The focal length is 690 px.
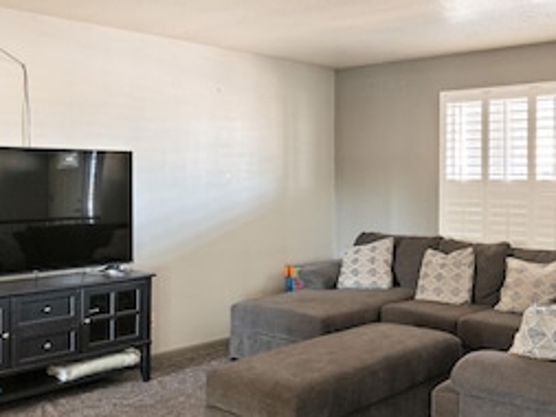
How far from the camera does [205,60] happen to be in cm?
581

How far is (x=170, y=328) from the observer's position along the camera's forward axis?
5.58m

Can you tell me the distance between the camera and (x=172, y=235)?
5.59 m

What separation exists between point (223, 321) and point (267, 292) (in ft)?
1.85

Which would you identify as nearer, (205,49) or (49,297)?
(49,297)

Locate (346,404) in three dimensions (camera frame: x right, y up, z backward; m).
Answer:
(0.34, -0.95, -3.33)

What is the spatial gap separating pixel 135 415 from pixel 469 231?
3.15m

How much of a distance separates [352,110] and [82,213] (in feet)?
10.1

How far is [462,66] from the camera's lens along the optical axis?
5.88 meters

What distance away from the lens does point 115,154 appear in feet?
15.9

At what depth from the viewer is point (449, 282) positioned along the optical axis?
17.6ft

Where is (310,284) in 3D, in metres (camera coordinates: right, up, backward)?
(0.30, -0.65, -5.96)

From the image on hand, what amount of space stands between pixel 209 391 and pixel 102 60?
2745 mm

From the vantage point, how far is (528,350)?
2.91 metres

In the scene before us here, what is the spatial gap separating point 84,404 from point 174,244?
1.55 meters

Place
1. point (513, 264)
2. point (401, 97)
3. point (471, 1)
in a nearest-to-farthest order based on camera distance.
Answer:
point (471, 1) → point (513, 264) → point (401, 97)

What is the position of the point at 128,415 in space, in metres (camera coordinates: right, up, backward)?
(-0.86, -1.22, -4.20)

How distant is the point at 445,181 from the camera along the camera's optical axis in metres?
6.01

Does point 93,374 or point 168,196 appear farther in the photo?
point 168,196

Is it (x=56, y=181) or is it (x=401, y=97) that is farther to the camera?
(x=401, y=97)

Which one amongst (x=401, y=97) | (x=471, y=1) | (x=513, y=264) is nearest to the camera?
(x=471, y=1)

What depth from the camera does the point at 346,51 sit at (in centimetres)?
594

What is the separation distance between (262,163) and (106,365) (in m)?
2.39
